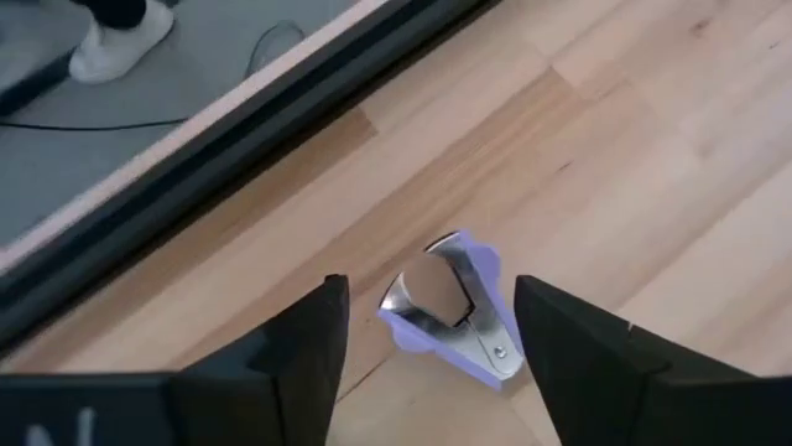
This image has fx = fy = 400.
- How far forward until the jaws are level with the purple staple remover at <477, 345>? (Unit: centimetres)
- 2.5 centimetres.
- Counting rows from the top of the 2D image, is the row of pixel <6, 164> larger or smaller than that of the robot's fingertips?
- Smaller.
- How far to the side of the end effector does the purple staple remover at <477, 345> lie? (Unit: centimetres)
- 1.8 centimetres right.
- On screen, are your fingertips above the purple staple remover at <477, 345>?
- Yes.
